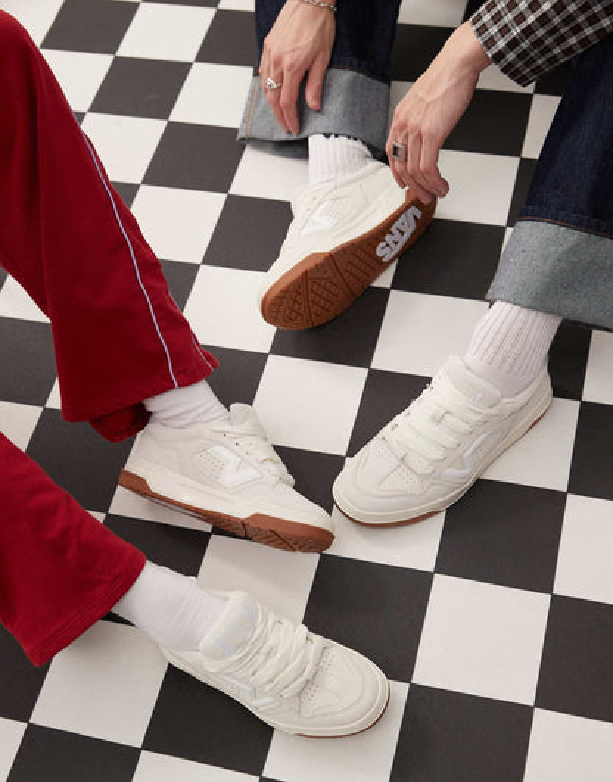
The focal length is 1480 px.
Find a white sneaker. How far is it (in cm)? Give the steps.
Position in the image: (286, 672)
Edge pixels: (162, 648), (383, 710)
Apparent span = sqrt((383 - 162)**2 + (710 - 648)**2) = 230 px
Actual span ~ 25.9 cm
Depth = focal length * actual span / apparent span = 1480 * 25.9 / 230 = 166.7 cm
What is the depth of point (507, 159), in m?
2.084
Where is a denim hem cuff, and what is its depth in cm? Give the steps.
Position in the image: (335, 115)
Edge pixels: (240, 124), (388, 105)
Apparent span = sqrt((388 - 240)**2 + (124 - 105)**2) = 149 px
Actual span ~ 20.4 cm
Depth = focal length * actual span / apparent span = 1480 * 20.4 / 149 = 202.6 cm
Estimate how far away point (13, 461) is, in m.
1.517
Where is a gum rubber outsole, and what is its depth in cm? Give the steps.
Position in the image: (242, 526)
Edge pixels: (120, 485), (327, 547)
Apparent span = sqrt((327 - 120)**2 + (547 - 485)**2) = 216 px
Actual span ~ 25.6 cm
Depth = focal length * actual span / apparent span = 1480 * 25.6 / 216 = 175.4 cm
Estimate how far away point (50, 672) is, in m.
1.778
